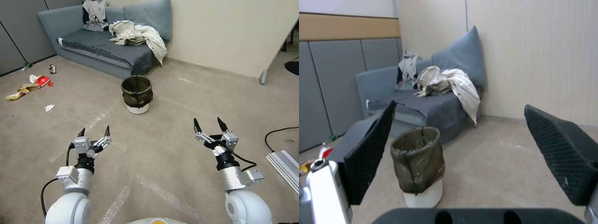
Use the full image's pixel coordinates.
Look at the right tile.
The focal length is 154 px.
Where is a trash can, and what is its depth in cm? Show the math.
Position in the image: (419, 166)
Edge pixels: (395, 173), (444, 163)
Apparent size = √((444 - 395)² + (173 - 163)²) = 50 px
Physical size ≈ 22.4 cm
Distance = focal length · physical size / apparent size = 154 · 22.4 / 50 = 69.0 cm
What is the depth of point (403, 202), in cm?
79.2
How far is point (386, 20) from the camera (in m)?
2.183
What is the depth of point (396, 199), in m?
0.818
